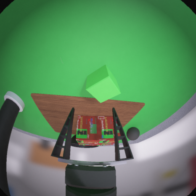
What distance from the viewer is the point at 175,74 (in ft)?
0.44

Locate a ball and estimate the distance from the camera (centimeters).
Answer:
(132, 133), 31.0 centimeters

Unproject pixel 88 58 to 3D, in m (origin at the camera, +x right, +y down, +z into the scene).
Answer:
(-0.015, -0.064, 0.121)

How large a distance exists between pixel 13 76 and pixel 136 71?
28.4 centimetres

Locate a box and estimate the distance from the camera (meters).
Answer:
(95, 130), 0.218 meters

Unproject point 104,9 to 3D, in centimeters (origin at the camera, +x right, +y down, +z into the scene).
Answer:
(0.9, -11.9, 6.2)

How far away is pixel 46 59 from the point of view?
112mm

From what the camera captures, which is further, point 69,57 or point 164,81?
point 164,81

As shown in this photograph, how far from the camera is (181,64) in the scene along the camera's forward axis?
11.1 cm

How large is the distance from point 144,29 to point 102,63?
0.306ft

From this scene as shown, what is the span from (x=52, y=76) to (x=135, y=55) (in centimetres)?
15.8

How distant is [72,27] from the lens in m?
0.08

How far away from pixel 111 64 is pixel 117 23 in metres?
0.07

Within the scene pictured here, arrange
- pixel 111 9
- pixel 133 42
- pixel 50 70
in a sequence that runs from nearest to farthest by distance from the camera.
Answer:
pixel 111 9 < pixel 133 42 < pixel 50 70

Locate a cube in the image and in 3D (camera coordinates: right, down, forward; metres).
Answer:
[102, 84], at (0.006, -0.019, 0.113)

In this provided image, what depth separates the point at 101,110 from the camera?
0.23m

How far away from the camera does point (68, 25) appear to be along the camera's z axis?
0.252ft

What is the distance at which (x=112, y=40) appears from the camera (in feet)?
0.32

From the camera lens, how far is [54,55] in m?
0.11

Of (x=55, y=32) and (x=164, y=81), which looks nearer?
(x=55, y=32)
